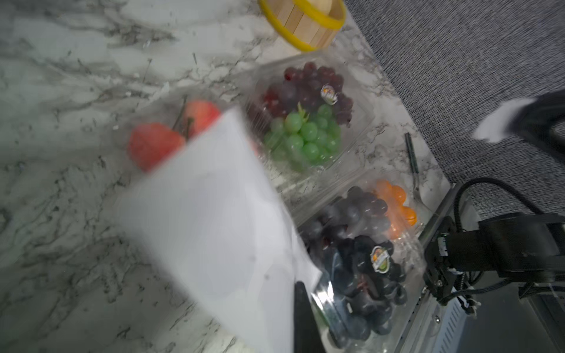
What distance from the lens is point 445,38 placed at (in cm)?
51.2

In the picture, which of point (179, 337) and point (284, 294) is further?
point (179, 337)

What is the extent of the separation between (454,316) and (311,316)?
406 mm

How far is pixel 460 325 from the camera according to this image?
0.331 meters

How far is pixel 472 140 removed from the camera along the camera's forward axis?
53.1 cm

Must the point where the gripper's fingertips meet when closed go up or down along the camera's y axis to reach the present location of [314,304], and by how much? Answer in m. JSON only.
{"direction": "down", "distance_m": 0.037}

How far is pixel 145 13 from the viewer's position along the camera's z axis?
0.718ft

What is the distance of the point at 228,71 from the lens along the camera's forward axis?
25.5cm

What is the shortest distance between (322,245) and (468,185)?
1.926 feet

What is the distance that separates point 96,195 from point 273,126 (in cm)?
15.0

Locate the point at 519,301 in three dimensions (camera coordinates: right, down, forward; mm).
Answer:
(586, 290, 498)

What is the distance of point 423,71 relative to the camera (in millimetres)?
565

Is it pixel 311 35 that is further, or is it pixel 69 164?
pixel 311 35

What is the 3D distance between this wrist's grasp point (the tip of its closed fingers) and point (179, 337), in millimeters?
108

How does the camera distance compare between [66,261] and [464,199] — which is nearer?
[66,261]

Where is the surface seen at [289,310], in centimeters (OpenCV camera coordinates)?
(0.0, 4.6, 7.3)

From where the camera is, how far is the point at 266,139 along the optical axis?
0.219 m

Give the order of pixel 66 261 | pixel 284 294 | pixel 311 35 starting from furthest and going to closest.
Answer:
pixel 311 35 > pixel 66 261 > pixel 284 294

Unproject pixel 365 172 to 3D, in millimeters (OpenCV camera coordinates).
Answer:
(132, -12, 340)

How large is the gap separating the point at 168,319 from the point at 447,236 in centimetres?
43.3

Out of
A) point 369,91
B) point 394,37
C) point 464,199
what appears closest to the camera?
point 369,91

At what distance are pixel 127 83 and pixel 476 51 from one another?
0.708m

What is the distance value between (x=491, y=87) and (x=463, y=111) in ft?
0.225

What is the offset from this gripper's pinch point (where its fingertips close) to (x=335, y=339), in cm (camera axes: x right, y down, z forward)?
(3.5, 6.4, 5.6)

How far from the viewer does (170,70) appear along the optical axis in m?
0.212

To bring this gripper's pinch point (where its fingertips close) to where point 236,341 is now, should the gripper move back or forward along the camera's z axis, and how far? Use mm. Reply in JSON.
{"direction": "forward", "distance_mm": 63}

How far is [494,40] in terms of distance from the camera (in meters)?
0.455
